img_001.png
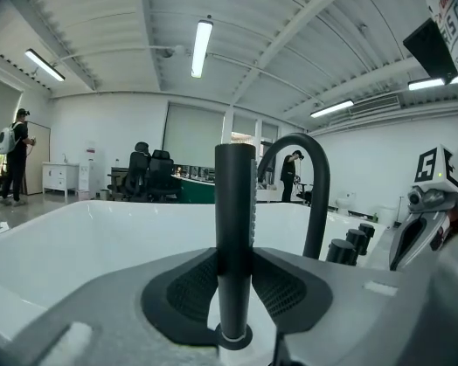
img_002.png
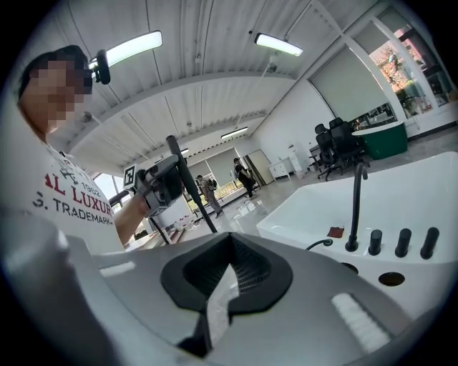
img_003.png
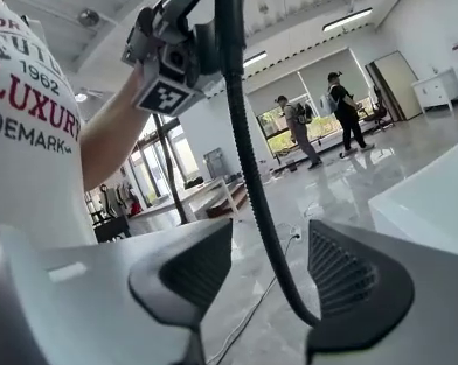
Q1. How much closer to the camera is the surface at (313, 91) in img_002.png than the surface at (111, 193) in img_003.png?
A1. 4.40 metres.

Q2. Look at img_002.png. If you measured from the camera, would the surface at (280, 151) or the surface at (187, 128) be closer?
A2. The surface at (187, 128).

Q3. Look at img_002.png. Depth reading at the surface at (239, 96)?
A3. Approx. 2.42 metres.

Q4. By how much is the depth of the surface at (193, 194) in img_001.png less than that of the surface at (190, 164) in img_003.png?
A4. 3.21 metres.

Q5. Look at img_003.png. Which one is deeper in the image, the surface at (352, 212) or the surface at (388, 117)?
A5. The surface at (388, 117).

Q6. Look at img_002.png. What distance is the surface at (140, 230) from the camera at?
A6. Approx. 3.81 metres.

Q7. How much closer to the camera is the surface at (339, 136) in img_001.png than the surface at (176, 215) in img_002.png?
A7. 1.07 metres.

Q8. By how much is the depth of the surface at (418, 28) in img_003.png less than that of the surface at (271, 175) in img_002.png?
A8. 3.76 metres.

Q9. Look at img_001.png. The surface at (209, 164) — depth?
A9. Approx. 3.44 metres.

